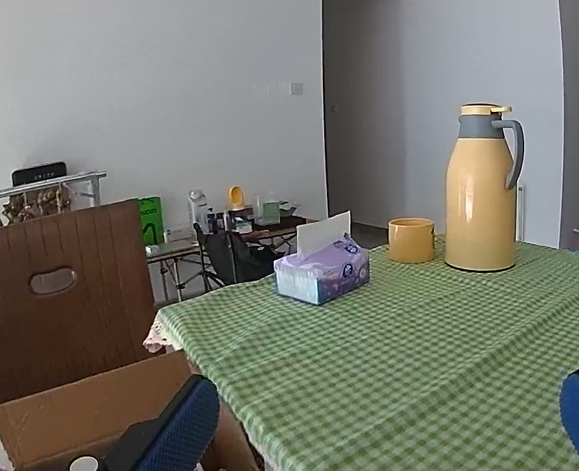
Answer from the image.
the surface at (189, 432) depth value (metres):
0.1
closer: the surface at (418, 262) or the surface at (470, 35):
surface at (418, 262)
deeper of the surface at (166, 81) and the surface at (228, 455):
surface at (166, 81)
